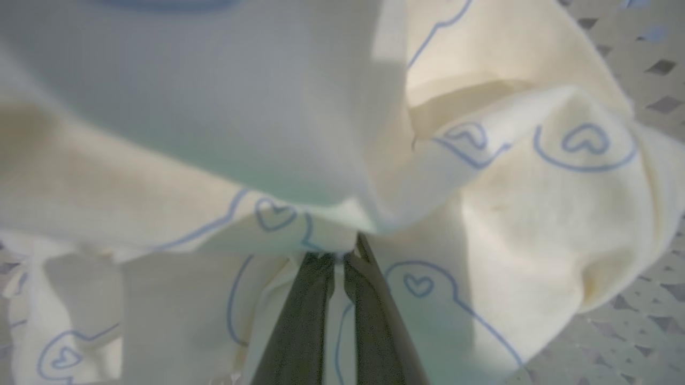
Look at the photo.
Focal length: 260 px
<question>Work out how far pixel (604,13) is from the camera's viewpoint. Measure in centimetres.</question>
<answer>13.2 cm from the camera.</answer>
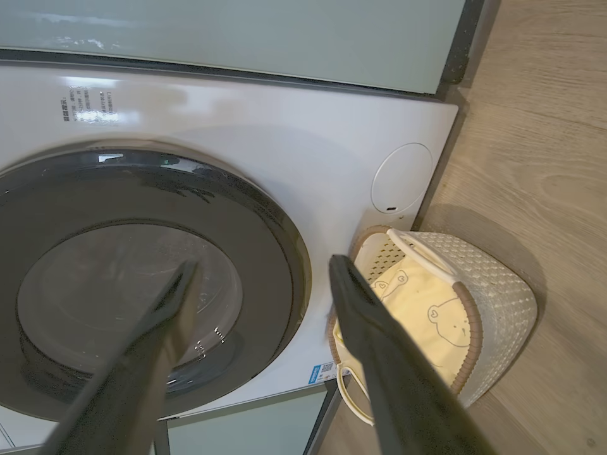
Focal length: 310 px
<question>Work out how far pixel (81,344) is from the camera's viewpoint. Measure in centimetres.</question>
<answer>40.3 cm from the camera.</answer>
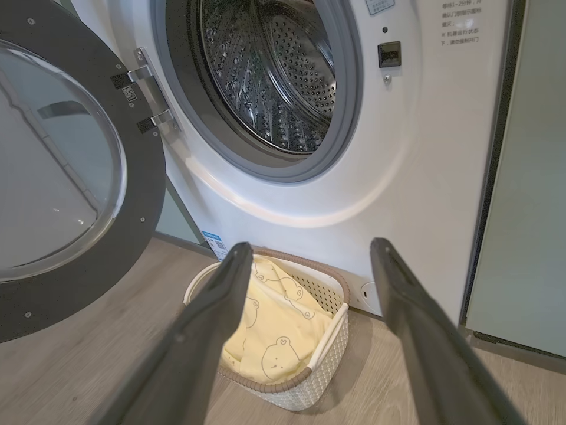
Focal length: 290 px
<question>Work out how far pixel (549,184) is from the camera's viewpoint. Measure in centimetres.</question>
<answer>23.0 cm from the camera.</answer>
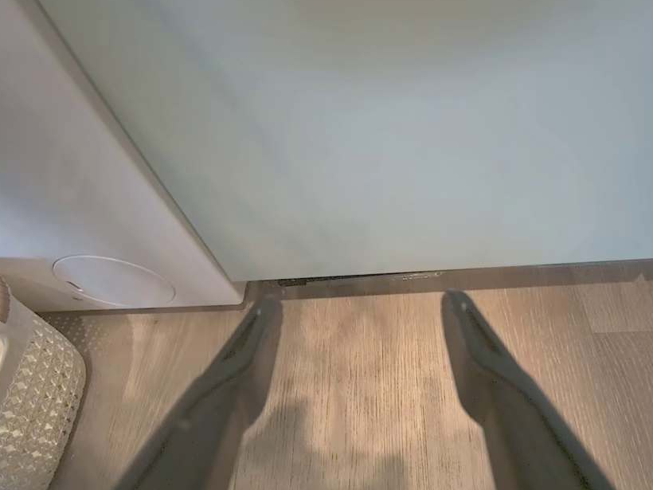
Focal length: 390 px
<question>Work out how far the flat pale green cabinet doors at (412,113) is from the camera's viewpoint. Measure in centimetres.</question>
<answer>20.6 cm from the camera.</answer>
